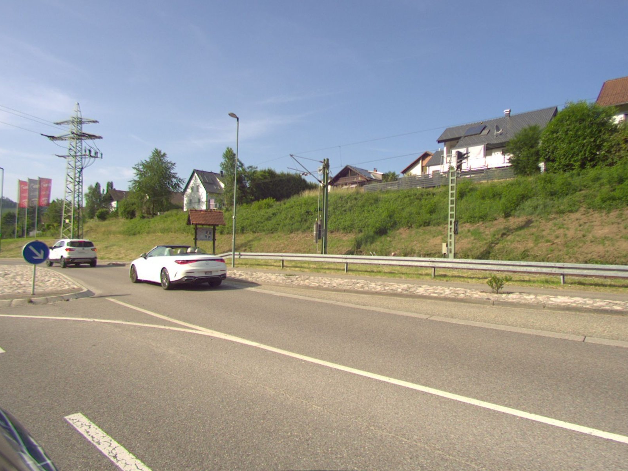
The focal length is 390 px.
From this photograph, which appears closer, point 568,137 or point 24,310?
point 24,310

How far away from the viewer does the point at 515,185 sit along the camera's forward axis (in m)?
28.4

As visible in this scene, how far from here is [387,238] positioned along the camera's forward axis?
3112cm

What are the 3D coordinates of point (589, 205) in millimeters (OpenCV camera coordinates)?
(16235, -1700, 22698)

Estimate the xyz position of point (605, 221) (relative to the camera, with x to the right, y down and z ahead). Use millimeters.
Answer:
(15941, -735, 20994)

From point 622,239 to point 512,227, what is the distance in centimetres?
609

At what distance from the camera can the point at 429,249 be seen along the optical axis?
26.6 metres

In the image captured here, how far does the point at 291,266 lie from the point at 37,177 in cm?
4077

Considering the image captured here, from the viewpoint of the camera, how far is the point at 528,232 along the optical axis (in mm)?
23230

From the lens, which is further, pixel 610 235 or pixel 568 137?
pixel 568 137

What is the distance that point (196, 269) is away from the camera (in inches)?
432

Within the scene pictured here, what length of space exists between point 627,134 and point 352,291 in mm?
24358

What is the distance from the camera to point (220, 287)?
12.5 meters

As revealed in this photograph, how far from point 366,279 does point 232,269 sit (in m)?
4.94

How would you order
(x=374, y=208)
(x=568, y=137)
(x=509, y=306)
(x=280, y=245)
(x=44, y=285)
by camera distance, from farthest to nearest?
(x=280, y=245)
(x=374, y=208)
(x=568, y=137)
(x=44, y=285)
(x=509, y=306)

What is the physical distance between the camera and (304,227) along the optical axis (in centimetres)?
4008

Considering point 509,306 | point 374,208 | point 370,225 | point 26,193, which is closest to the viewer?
point 509,306

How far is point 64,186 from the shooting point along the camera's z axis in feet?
125

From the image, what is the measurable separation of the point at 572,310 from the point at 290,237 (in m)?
32.8

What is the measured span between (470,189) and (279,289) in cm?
2376

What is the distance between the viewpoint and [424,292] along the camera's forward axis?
1008 cm

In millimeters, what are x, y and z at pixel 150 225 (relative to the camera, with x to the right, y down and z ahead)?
(-29245, -1727, 70735)
